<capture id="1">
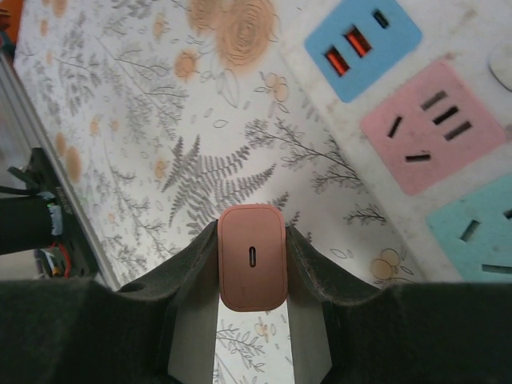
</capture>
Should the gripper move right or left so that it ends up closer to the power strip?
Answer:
Right
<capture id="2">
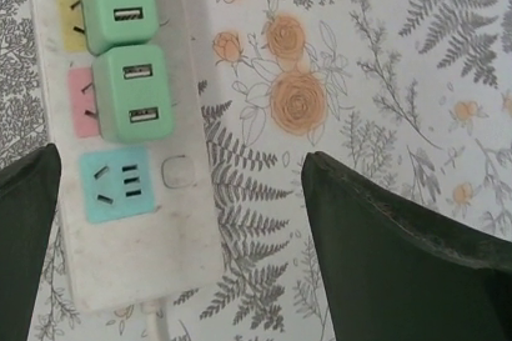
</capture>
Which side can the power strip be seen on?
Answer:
Left
